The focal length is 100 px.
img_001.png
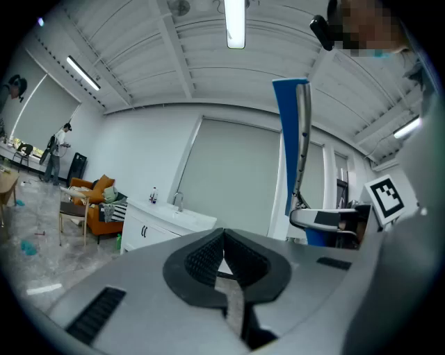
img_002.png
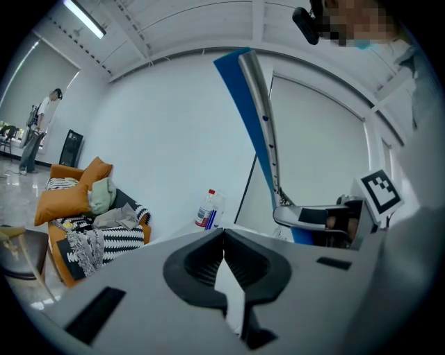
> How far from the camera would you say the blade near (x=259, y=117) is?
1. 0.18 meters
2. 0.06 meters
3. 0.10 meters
2
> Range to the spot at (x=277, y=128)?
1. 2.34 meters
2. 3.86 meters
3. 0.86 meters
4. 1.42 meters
3
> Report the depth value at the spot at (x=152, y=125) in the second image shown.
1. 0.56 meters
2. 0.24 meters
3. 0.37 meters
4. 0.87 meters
4
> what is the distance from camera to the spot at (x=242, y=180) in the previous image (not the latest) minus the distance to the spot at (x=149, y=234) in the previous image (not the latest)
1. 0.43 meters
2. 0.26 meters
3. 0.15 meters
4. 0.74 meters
4
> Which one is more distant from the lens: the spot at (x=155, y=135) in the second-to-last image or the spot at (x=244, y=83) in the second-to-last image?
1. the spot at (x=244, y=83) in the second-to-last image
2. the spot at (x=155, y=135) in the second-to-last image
2
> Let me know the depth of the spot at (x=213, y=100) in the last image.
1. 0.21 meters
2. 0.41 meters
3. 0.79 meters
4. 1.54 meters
3
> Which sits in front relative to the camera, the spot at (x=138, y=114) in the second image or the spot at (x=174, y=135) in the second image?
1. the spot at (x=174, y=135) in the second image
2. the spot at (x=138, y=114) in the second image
1
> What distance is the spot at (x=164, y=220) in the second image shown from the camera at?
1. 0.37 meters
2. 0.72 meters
2
